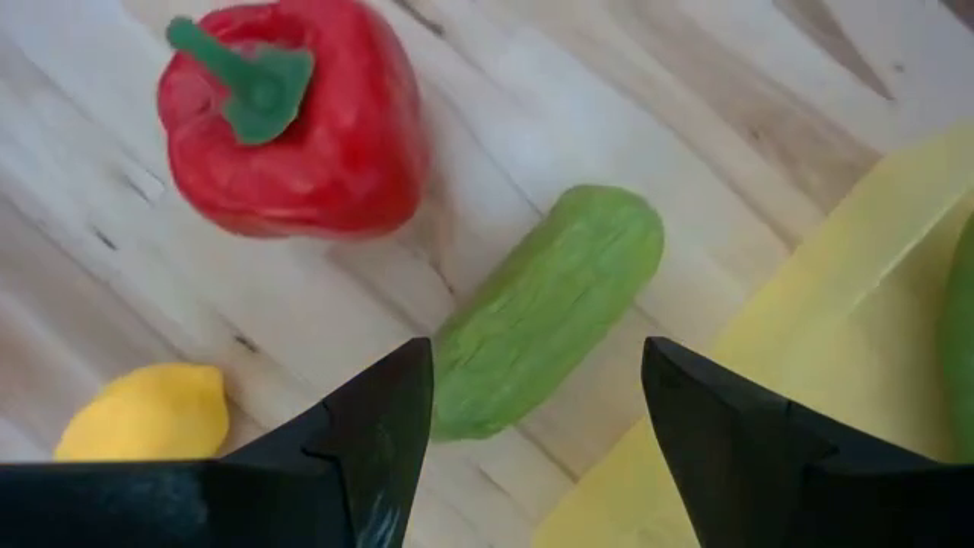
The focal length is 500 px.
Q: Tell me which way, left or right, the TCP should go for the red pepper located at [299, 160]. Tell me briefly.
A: Left, judging by the image.
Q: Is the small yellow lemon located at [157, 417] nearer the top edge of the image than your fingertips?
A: No.
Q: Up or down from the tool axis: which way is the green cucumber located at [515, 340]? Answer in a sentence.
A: In the end effector's frame, pointing straight at the green cucumber located at [515, 340] requires the gripper to move down.
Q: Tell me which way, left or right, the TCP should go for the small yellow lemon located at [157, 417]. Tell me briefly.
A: Left, judging by the image.
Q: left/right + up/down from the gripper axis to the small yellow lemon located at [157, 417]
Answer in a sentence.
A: To center the small yellow lemon located at [157, 417] on the tool axis, the gripper moves 13.4 cm left and 5.5 cm down.
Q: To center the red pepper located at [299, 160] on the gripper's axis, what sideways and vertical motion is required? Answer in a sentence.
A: To center the red pepper located at [299, 160] on the tool axis, the gripper moves 6.3 cm left and 3.9 cm up.
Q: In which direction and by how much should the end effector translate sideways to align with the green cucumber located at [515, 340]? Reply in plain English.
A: 0.4 cm left to line up with the green cucumber located at [515, 340].
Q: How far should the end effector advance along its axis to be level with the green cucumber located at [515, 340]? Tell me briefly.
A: About 5.2 cm, forward only.
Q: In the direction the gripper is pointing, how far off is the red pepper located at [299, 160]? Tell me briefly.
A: 3.9 cm forward.
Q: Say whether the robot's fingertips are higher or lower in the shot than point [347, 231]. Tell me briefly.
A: The robot's fingertips are lower in the shot.
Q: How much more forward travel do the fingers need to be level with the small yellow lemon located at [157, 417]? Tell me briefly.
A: About 5.3 cm, forward only.
